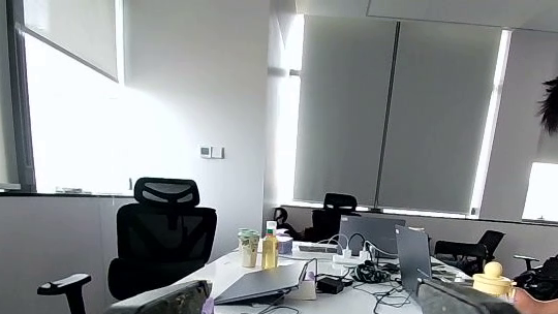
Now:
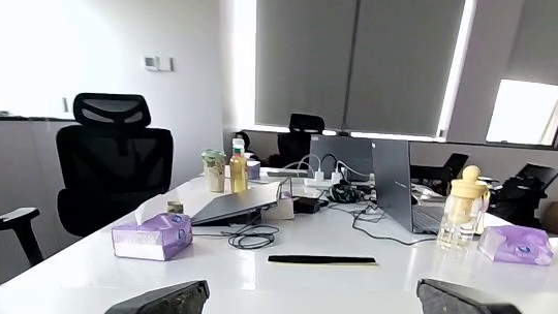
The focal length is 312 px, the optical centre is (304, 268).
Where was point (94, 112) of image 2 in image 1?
[152, 193]
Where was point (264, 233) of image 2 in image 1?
out of view
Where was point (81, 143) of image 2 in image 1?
[137, 218]
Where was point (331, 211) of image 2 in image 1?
[354, 291]
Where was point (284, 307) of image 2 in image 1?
out of view
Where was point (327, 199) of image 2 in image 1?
[352, 279]
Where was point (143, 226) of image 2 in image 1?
hidden
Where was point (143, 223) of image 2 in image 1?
hidden
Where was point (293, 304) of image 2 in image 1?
out of view
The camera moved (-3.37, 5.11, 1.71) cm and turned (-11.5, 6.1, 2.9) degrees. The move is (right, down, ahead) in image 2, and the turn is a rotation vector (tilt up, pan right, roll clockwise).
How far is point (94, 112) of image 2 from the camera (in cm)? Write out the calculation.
In image 1: (152, 193)
Lens distortion: small
Without the rotation = (152, 193) rotated by (11.5, -6.1, -2.9) degrees = (89, 125)
Shift in y = 125 − 112 = 13 px
Pixels from centre = 125 − 268 = -143 px
Depth = (focal length × move down − pixels from centre × move ahead) ÷ shift = (312 × 5.11 − (-143) × 1.71) ÷ 13 = (1594.32 − (-244.53)) ÷ 13 = 1838.85 ÷ 13 = 141.4 cm
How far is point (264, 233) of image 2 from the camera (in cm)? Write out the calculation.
In image 1: out of view, so can't triangulate
Depth by eye ≈ 74.4 cm
